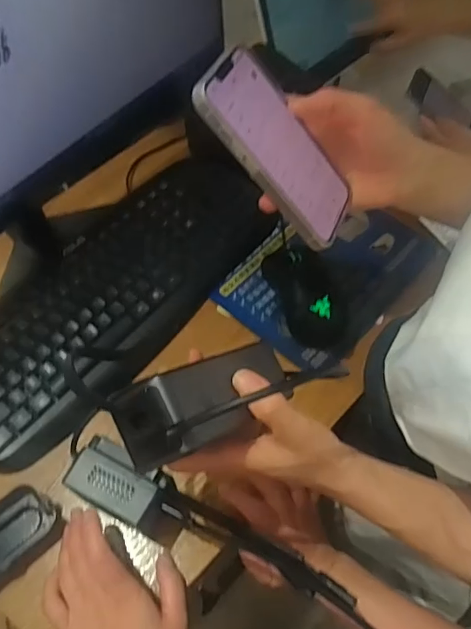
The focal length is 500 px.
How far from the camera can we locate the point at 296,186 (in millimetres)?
374

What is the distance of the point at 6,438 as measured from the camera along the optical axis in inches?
17.79

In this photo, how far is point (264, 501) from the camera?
17.54 inches

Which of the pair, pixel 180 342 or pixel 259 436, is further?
pixel 180 342

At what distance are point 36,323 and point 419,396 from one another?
0.370 meters

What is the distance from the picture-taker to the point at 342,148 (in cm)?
40.3

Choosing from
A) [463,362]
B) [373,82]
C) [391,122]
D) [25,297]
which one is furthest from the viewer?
[373,82]

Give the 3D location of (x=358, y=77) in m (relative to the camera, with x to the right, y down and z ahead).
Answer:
(0.230, -0.443, 0.979)

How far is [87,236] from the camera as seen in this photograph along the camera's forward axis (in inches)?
21.94

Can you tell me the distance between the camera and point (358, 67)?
0.994 metres

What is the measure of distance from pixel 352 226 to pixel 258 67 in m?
0.278

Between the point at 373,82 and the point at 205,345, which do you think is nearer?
the point at 205,345

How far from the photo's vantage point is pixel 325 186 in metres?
0.397

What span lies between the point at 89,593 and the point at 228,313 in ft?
0.990

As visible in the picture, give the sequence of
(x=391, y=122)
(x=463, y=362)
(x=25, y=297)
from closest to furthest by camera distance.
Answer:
(x=463, y=362) → (x=391, y=122) → (x=25, y=297)

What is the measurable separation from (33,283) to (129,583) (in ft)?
1.049

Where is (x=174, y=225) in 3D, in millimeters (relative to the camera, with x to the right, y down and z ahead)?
(-70, -101, 574)

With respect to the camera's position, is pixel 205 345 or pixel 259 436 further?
pixel 205 345

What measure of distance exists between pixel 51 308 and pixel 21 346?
50 mm

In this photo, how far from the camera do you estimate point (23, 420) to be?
46.2 centimetres

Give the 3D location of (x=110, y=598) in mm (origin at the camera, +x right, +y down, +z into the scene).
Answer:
(-96, 218, 367)

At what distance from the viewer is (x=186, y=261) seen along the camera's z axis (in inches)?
22.03

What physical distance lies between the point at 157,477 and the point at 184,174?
0.372 m
